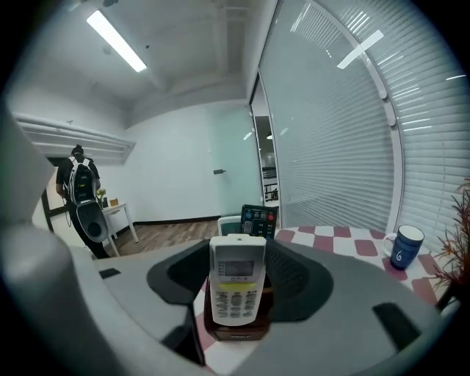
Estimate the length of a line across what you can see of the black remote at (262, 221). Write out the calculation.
Real size ≈ 4.5 cm
Edge pixels: (241, 219), (275, 223)
Size in pixels = sqrt((275 - 241)^2 + (223 - 219)^2) = 34 px
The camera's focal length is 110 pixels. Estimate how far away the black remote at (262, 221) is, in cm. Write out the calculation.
Distance = focal length * real size / size in pixels = 110 * 4.5 / 34 = 14.6 cm
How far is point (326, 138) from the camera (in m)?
0.486
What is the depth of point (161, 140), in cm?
203.8
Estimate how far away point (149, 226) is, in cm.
221.7
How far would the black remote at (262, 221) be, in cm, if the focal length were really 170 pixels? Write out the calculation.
Distance = focal length * real size / size in pixels = 170 * 4.5 / 34 = 22.5 cm
